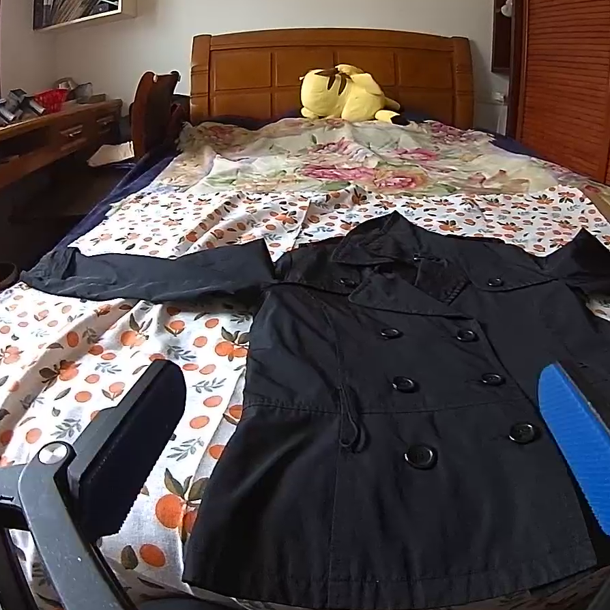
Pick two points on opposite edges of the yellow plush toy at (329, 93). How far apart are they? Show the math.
Physical span ≈ 37.2 cm
Opposite edges: (300, 93), (384, 93)
Span in the image = 384 - 300 = 84 px
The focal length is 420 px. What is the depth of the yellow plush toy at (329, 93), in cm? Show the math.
Distance = focal length × physical span / span in the image = 420 × 37.2 / 84 = 186.0 cm
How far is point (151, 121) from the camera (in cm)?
132.7
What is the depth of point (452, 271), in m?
0.633
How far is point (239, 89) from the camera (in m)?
1.900
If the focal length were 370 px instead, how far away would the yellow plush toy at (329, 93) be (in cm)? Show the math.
Distance = focal length × physical span / span in the image = 370 × 37.2 / 84 = 163.9 cm
